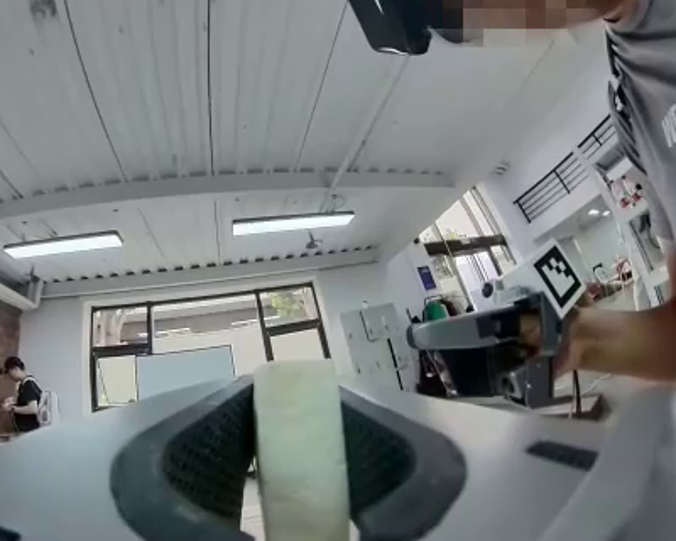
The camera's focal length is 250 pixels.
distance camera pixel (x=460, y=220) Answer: 6.79 metres
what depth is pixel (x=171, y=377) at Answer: 2.45 metres
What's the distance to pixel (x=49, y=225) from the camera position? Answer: 1.48 metres
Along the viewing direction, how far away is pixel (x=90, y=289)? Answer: 2.53 metres
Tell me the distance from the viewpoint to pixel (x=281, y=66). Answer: 1.28 metres
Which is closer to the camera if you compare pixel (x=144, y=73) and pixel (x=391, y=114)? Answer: Pixel (x=144, y=73)
